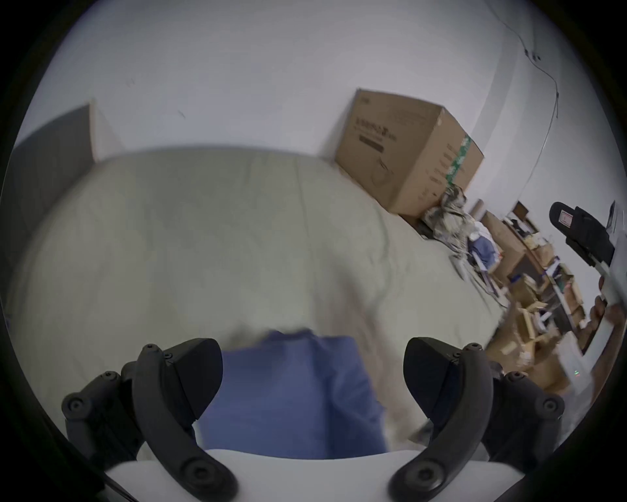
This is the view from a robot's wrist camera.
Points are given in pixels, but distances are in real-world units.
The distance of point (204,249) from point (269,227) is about 0.159 metres.
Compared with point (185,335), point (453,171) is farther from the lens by 0.448 metres.
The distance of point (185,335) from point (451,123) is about 0.976 metres.
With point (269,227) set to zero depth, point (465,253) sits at 0.206 metres.
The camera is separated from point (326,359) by 0.229 metres.
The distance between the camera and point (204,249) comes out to 0.320 metres.
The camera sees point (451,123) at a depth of 0.466 metres.
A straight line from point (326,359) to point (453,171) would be 0.930 metres long.
